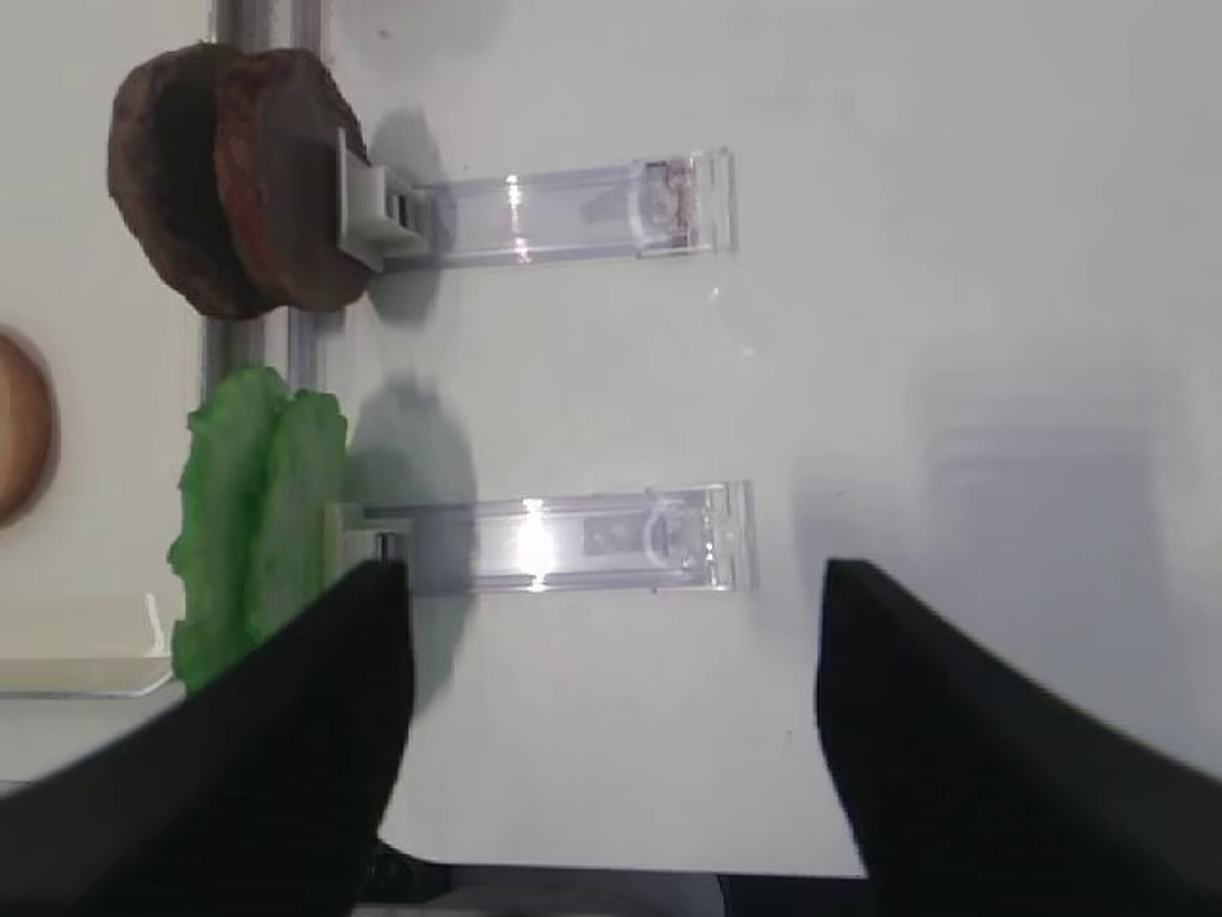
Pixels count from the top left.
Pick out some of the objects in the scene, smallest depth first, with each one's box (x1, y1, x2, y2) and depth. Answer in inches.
brown toy meat patty: [107, 44, 275, 319], 11.5 in
brown toy meat patty: [216, 50, 370, 311], 11.6 in
clear plastic dispenser slide: [328, 481, 754, 596], 13.4 in
clear plastic dispenser slide: [338, 130, 735, 273], 13.9 in
toy burger bun: [0, 334, 53, 525], 14.7 in
white plastic tray: [0, 0, 210, 695], 14.8 in

